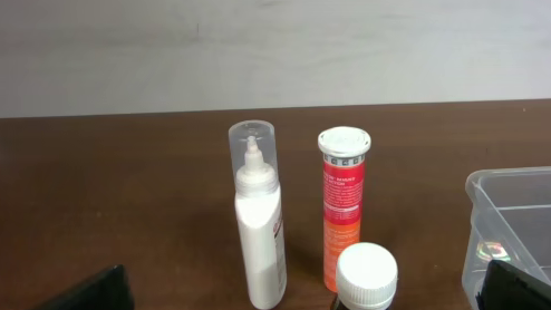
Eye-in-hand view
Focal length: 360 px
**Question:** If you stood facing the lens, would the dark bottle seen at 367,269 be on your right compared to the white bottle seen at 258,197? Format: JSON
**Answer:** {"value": "no"}

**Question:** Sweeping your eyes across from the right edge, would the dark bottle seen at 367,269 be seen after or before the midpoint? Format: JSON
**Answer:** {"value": "before"}

